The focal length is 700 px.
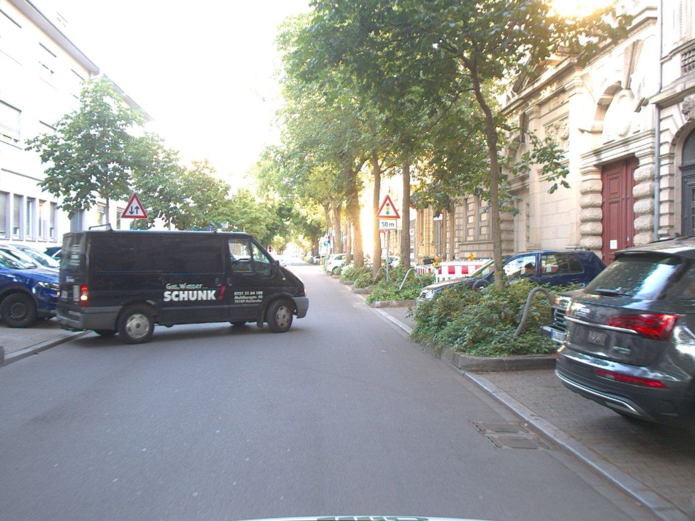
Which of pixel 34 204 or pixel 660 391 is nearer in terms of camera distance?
pixel 660 391

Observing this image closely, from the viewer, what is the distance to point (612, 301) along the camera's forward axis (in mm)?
5644

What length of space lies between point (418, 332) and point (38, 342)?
683 centimetres

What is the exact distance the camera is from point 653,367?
513cm

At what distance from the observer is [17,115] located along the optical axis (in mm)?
27576

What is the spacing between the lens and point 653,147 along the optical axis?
681 inches

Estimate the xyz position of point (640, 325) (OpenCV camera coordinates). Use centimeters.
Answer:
(217, 46, 523)

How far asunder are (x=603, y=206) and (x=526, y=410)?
15125 millimetres

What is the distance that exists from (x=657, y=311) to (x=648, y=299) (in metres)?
0.14

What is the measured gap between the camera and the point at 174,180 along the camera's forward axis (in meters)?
28.9

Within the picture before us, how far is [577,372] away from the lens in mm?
5841

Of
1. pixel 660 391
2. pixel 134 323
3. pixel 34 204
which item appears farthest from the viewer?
pixel 34 204

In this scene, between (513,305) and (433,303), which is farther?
(433,303)

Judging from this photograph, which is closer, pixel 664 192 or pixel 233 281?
pixel 233 281

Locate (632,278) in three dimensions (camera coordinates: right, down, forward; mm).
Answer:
(2334, 142, 5781)

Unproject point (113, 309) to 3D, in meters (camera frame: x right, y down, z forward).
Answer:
(-4.07, 0.82, 12.14)

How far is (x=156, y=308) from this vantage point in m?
12.8

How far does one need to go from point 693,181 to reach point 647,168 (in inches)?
52.9

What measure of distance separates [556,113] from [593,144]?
3.06 metres

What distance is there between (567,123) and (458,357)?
15.1 metres

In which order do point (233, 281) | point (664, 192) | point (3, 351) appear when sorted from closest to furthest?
point (3, 351)
point (233, 281)
point (664, 192)

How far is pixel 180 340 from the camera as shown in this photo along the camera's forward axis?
516 inches

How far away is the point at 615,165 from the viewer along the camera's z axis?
66.3ft
